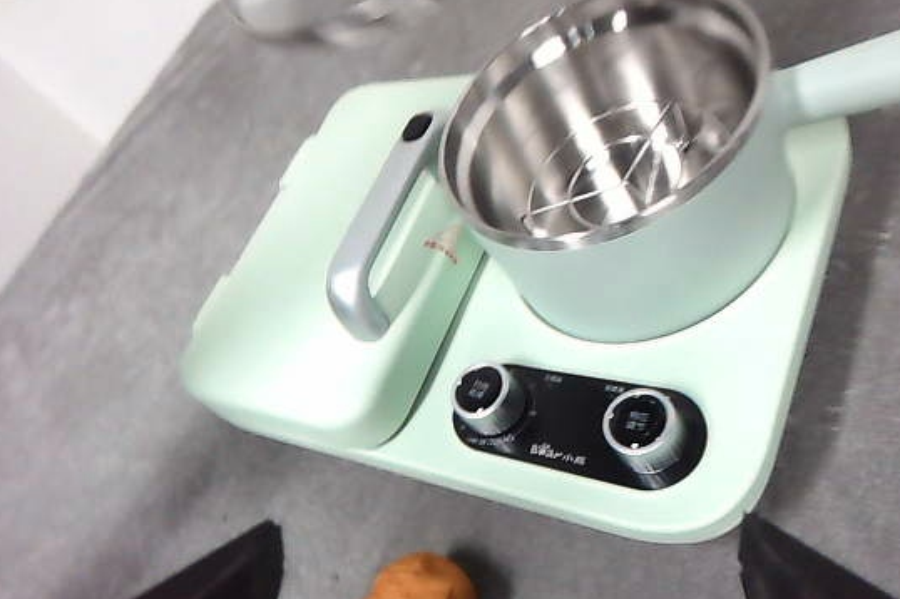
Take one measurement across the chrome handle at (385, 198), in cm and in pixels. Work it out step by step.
Real size: about 12.1 cm
Edges: (349, 331), (405, 126)
Size in the image = sqrt((405 - 349)^2 + (331 - 126)^2) = 213 px
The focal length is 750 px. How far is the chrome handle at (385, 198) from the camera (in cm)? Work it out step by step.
Depth = focal length * real size / size in the image = 750 * 12.1 / 213 = 42.6 cm
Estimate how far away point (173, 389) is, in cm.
60.2
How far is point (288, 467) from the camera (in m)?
0.507
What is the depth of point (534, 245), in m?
0.323
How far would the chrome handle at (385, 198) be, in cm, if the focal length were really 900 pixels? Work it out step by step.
Depth = focal length * real size / size in the image = 900 * 12.1 / 213 = 51.1 cm
